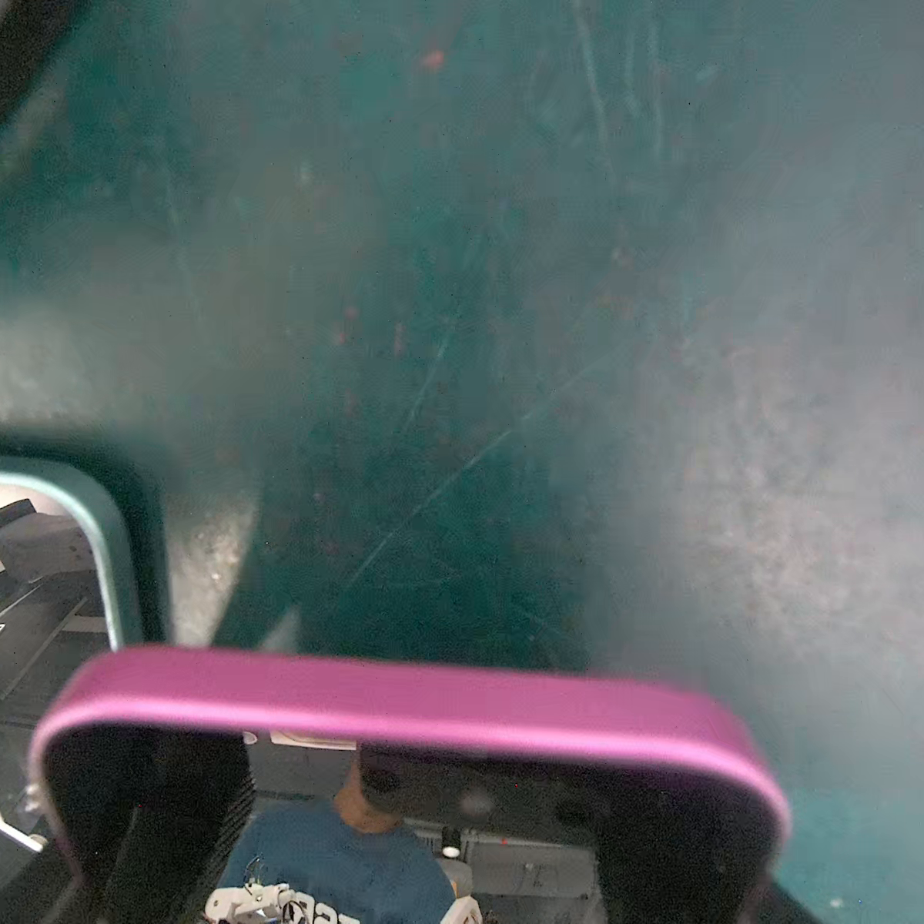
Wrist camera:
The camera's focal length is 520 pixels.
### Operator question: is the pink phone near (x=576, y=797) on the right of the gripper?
yes

